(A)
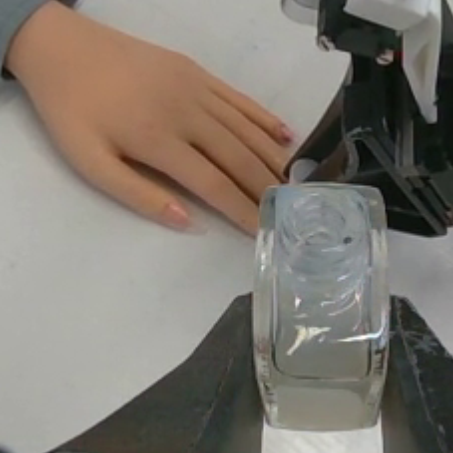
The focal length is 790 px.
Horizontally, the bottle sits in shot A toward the right.
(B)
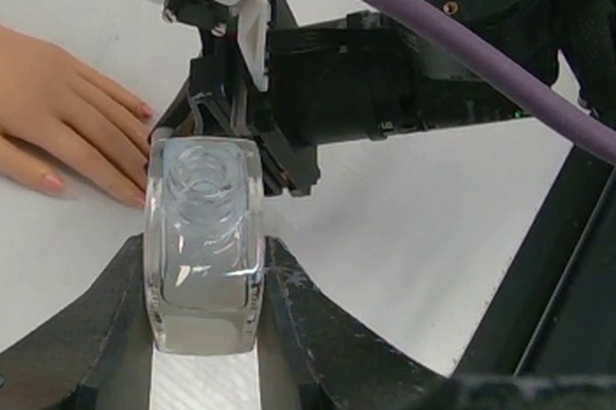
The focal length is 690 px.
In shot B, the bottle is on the left.
